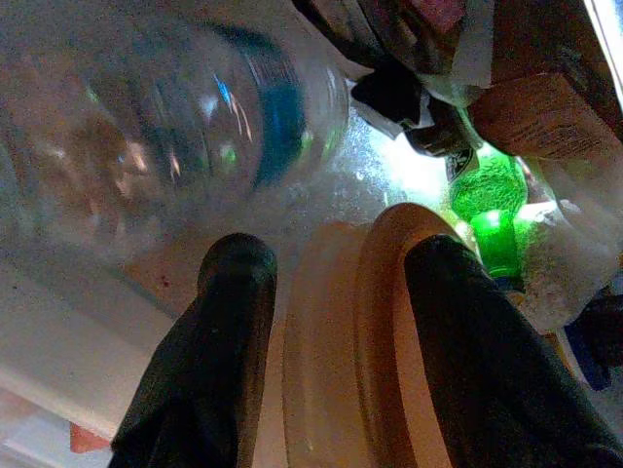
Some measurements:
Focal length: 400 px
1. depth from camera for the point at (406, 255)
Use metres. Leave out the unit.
0.105
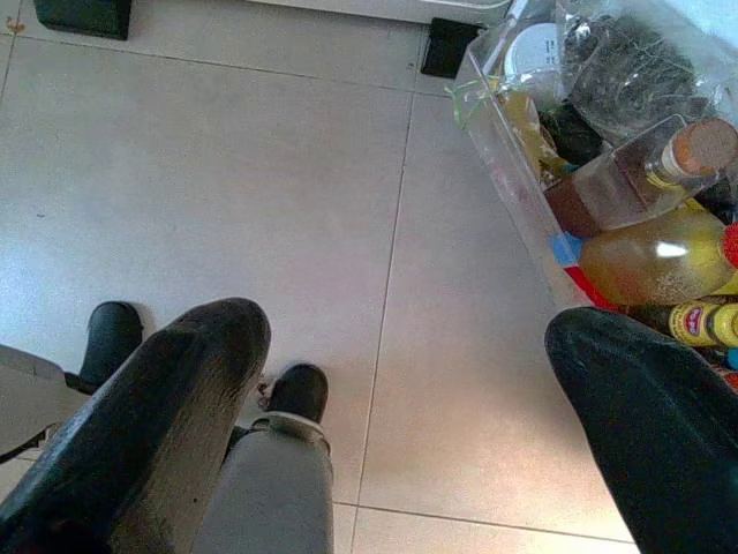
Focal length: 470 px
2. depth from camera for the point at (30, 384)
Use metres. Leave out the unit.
0.357
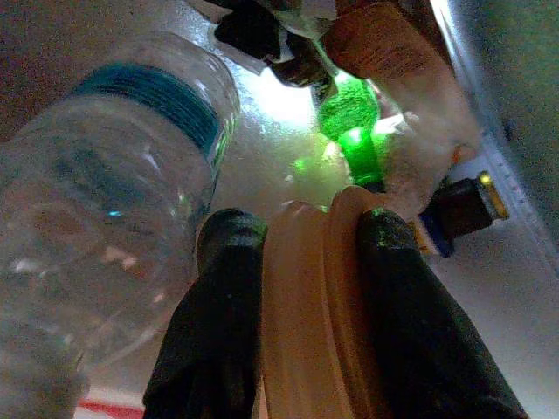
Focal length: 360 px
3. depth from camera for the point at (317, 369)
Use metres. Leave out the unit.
0.065
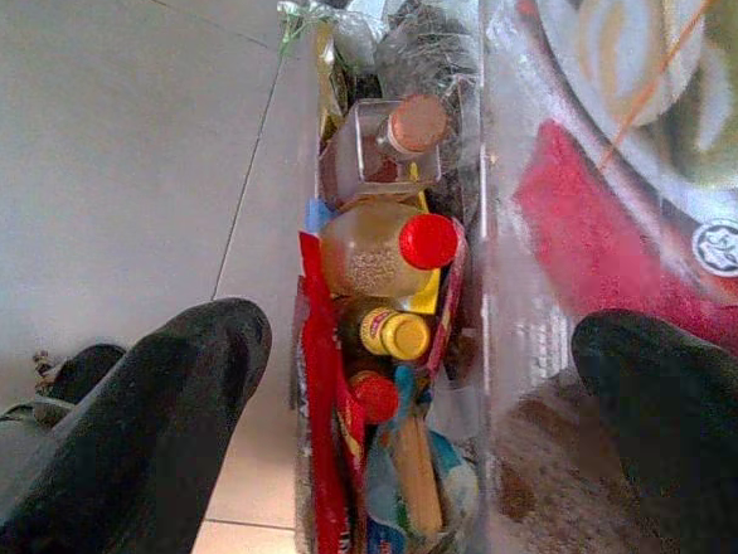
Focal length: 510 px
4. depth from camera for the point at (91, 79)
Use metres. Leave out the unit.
0.568
